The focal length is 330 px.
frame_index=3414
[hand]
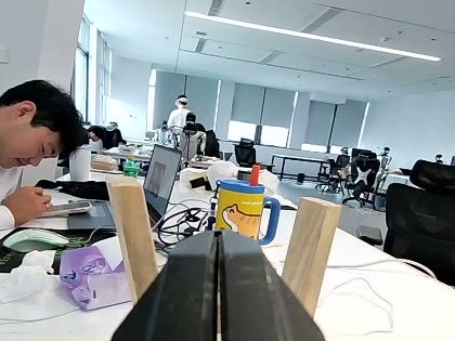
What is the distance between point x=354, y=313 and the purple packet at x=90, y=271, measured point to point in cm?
46 centimetres.
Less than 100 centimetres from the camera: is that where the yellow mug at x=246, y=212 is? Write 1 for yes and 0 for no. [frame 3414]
1
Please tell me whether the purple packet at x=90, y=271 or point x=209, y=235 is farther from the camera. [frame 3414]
The purple packet at x=90, y=271.
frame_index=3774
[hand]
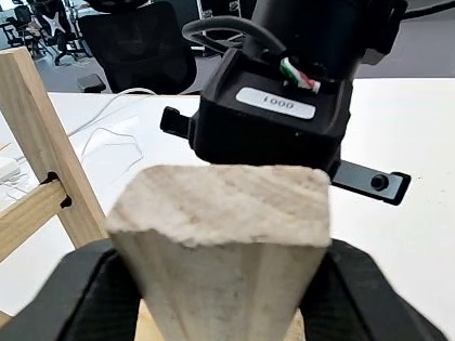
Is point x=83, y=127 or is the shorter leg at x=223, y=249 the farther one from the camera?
Point x=83, y=127.
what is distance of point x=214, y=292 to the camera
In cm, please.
7 centimetres.
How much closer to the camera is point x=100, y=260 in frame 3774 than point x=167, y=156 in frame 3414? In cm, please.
96 centimetres.
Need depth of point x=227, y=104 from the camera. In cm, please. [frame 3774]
13 centimetres.
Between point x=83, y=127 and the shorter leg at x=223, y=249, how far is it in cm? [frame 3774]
83 centimetres.
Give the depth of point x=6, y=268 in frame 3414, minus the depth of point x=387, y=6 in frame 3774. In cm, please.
39 centimetres.
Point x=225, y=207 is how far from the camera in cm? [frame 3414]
58 centimetres.
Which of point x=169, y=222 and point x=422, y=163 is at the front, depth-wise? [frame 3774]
Point x=169, y=222.
